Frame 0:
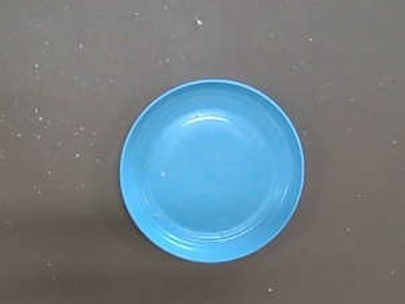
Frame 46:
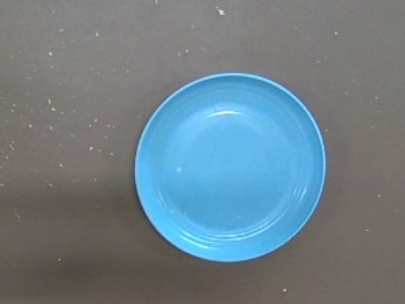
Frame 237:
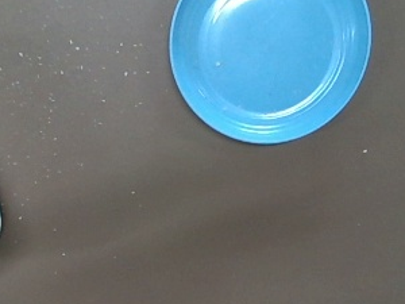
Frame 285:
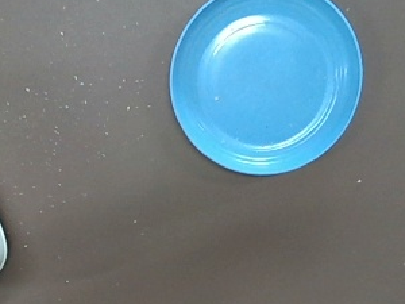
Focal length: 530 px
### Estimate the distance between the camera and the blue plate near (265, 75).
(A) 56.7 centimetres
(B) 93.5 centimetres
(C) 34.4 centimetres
A

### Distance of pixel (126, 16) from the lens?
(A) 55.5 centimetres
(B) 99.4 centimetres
A

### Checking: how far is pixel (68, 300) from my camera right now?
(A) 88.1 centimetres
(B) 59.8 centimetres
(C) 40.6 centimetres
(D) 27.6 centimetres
B

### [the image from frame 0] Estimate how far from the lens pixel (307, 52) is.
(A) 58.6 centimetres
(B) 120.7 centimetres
A

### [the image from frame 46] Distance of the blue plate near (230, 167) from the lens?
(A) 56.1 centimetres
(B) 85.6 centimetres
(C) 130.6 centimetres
A

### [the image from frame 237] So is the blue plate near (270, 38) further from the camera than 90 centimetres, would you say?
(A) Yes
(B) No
B

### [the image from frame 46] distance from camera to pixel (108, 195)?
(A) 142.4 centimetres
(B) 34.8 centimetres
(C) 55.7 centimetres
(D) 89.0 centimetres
C

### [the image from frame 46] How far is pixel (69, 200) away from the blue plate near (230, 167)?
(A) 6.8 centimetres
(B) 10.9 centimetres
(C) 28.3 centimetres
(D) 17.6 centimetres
D

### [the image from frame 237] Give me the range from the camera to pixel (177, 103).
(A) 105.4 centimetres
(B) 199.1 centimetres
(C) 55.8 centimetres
C

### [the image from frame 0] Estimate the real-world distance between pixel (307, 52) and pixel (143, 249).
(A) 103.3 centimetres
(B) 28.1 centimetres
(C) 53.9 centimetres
B

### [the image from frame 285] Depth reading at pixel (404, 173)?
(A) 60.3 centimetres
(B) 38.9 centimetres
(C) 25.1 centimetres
A

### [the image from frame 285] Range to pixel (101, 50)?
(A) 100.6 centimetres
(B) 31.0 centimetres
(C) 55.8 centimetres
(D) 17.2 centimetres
C

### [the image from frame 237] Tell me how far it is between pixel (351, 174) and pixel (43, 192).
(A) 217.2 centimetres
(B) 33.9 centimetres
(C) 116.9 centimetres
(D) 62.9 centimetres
B

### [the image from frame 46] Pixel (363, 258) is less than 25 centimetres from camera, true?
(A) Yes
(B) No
B

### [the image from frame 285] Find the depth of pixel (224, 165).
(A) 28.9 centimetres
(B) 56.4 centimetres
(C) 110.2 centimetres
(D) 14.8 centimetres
B

